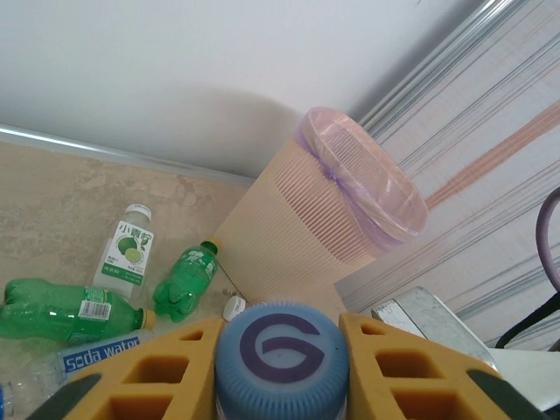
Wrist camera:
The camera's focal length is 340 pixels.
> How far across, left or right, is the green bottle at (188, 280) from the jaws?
Left 128 millimeters
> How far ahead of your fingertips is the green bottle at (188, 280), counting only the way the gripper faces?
Roughly 320 millimeters
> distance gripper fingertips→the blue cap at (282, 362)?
Roughly 16 millimeters
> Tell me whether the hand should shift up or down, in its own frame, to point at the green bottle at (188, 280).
Down
